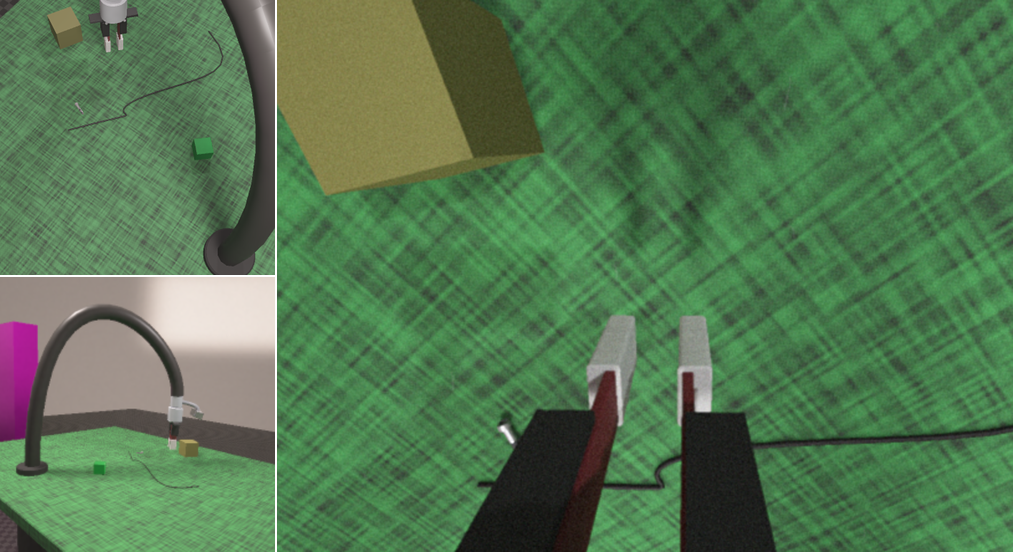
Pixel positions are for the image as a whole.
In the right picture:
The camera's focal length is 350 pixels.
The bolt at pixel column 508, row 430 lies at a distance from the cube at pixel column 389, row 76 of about 191 mm.
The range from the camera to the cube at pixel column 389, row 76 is 107 mm.
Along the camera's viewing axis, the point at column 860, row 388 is 185 mm out.
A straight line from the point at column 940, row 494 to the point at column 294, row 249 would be 397 mm long.
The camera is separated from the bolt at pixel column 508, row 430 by 224 mm.
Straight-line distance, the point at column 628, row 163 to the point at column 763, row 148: 62 mm.
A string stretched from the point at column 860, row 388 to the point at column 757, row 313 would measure 75 mm.
